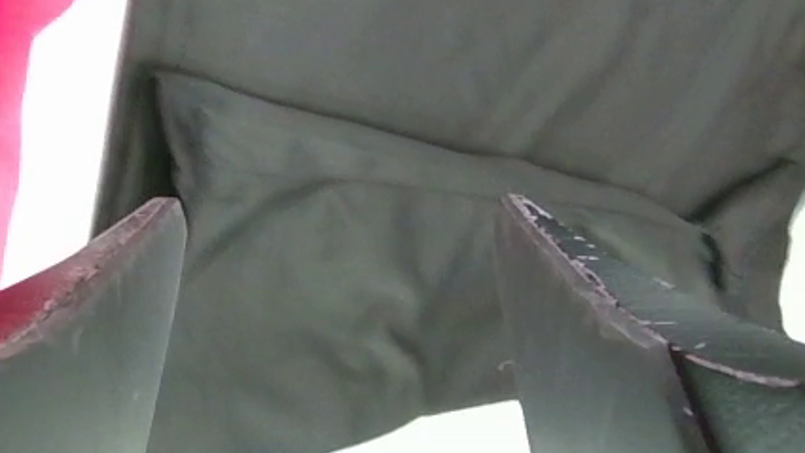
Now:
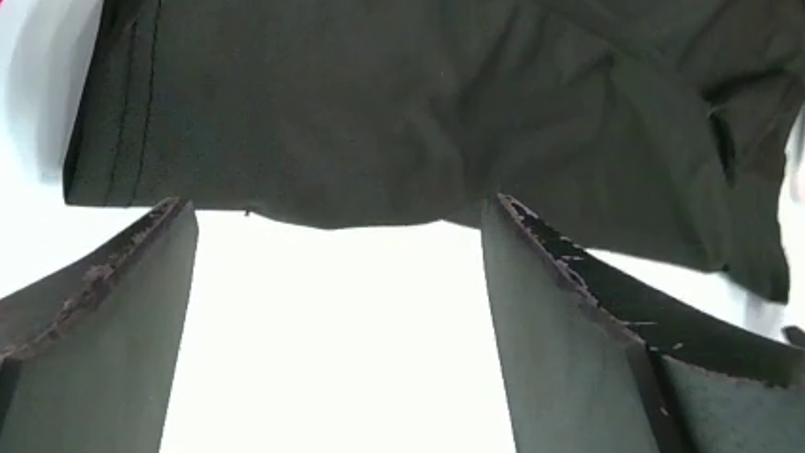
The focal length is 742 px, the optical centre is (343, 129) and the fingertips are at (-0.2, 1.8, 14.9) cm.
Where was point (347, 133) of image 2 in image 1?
[304, 380]
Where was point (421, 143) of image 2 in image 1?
[381, 368]
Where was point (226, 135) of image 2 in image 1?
[183, 415]
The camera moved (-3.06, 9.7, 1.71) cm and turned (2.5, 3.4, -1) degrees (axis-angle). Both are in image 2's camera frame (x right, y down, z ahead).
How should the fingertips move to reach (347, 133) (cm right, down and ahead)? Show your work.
Same point in image 1: (304, 380)
Lens distortion: small
Corrected for the turn = (304, 380) rotated by (-2.5, -3.4, 1) degrees = (254, 417)
Shift in y = 417 − 133 = 284 px
Pixels from centre = 417 − 129 = 288 px
Depth = (focal length × move down − pixels from centre × move ahead) ÷ shift = (742 × 9.7 − 288 × 1.71) ÷ 284 = (7197.4 − 492.48) ÷ 284 = 6704.92 ÷ 284 = 23.6 cm
Right of the camera = (x − centre x) × depth ÷ focal length = (347 − 343) × 23.6 ÷ 742 = 0.1 cm
Down from the camera = (y − centre y) × depth ÷ focal length = (133 − 129) × 23.6 ÷ 742 = 0.1 cm
From the fingertips = (right, down, depth) − fingertips = (0.1, 0.1, 23.6) − (-0.2, 1.8, 14.9) = (0.3, -1.7, 8.7) cm
If I closed now, would that point be between the fingertips? no
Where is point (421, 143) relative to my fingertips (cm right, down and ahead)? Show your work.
Same point in image 1: (381, 368)
Lens distortion: small
Corrected for the turn = (381, 368) rotated by (-2.5, -3.4, 1) degrees = (333, 404)
Shift in y = 404 − 143 = 261 px
Pixels from centre = 404 − 129 = 275 px
Depth = (focal length × move down − pixels from centre × move ahead) ÷ shift = (742 × 9.7 − 275 × 1.71) ÷ 261 = (7197.4 − 470.25) ÷ 261 = 6727.15 ÷ 261 = 25.8 cm
Right of the camera = (x − centre x) × depth ÷ focal length = (421 − 343) × 25.8 ÷ 742 = 2.7 cm
Down from the camera = (y − centre y) × depth ÷ focal length = (143 − 129) × 25.8 ÷ 742 = 0.5 cm
From the fingertips = (right, down, depth) − fingertips = (2.7, 0.5, 25.8) − (-0.2, 1.8, 14.9) = (2.9, -1.3, 10.9) cm
If I closed now, would that point be between the fingertips? no
